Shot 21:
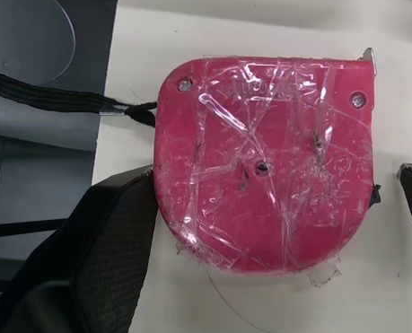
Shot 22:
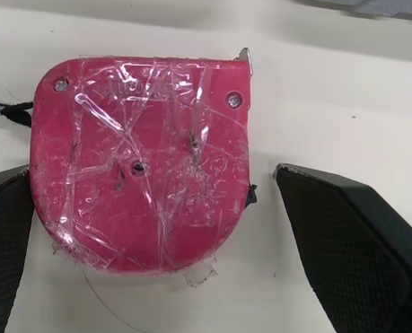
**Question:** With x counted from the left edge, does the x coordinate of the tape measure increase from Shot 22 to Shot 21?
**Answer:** Yes.

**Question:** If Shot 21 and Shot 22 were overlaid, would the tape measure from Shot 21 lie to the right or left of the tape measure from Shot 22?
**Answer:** Right.

